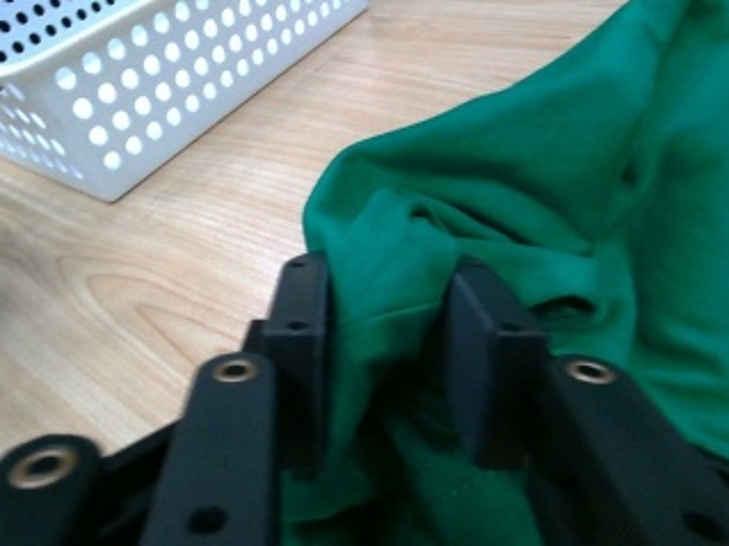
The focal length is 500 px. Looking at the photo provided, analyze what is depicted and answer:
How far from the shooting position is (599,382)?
67 mm

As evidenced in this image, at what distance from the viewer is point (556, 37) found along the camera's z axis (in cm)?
31.9

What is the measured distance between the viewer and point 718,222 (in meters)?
0.116

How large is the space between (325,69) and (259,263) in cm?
18.2

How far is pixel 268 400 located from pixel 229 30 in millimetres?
285

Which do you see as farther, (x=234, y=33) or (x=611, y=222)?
(x=234, y=33)

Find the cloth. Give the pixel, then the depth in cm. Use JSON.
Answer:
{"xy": [581, 170], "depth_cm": 10.0}

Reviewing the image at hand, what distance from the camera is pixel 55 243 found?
9.82 inches

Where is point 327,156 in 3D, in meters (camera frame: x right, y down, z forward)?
(-0.020, -0.062, 0.265)

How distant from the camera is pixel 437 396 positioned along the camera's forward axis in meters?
0.095

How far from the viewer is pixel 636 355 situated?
12.6 centimetres

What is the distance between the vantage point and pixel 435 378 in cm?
9.4

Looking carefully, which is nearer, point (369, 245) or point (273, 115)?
point (369, 245)

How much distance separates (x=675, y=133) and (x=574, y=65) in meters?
0.042

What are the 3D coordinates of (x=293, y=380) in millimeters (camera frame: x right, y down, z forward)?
(-10, 16, 72)

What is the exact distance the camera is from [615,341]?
10.8cm

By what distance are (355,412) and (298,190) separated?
18.1 centimetres

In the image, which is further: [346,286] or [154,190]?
[154,190]
